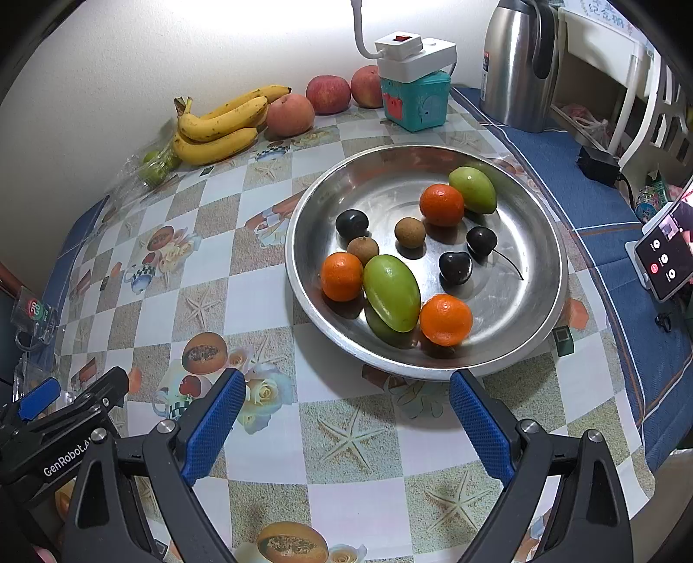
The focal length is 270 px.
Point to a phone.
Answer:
(663, 256)

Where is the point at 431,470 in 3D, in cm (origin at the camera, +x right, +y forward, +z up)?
(5.7, 14.2, -11.4)

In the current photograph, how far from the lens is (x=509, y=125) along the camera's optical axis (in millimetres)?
296

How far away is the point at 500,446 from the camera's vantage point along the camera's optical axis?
0.06 meters

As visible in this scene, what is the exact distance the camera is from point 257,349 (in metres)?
0.20

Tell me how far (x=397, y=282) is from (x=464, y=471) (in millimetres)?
139

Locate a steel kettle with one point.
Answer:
(518, 65)

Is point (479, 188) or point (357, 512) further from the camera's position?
point (479, 188)

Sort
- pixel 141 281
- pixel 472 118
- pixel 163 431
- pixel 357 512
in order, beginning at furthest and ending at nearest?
1. pixel 472 118
2. pixel 141 281
3. pixel 357 512
4. pixel 163 431

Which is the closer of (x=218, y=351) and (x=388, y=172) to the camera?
(x=218, y=351)

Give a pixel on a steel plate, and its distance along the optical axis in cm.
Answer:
[537, 225], 18.5 cm

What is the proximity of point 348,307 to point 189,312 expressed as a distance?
0.519ft

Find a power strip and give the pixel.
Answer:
(419, 62)

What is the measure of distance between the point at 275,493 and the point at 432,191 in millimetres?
265

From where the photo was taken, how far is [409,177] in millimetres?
252

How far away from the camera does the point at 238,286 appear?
9.14 inches

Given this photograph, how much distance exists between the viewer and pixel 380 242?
8.96 inches

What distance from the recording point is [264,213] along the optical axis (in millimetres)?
269

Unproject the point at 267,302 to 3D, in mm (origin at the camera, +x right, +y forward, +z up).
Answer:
(-67, 219, -4)

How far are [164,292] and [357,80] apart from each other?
1.341ft

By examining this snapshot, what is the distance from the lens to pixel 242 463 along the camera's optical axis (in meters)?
0.16
